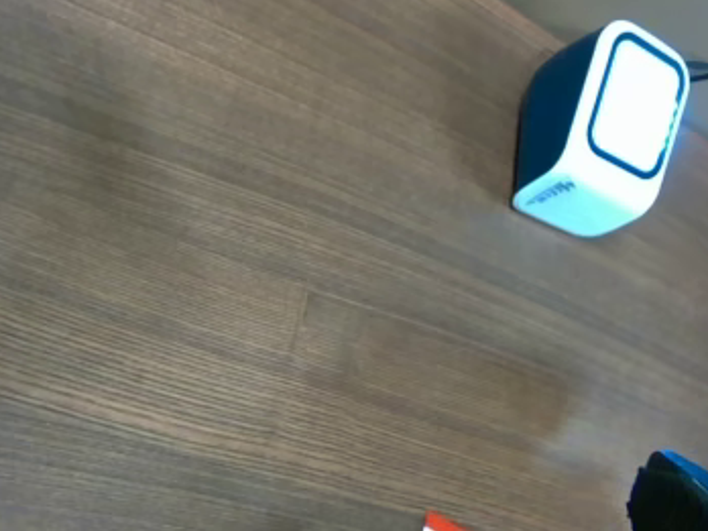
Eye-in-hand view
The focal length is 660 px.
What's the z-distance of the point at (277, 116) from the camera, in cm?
38.7 centimetres

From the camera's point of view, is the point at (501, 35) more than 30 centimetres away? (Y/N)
Y

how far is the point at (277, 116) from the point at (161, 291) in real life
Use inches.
5.0 inches

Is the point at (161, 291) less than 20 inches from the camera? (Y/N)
Y

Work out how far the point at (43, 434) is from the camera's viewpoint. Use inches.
11.3 inches

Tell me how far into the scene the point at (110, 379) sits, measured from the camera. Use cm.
30.6 centimetres

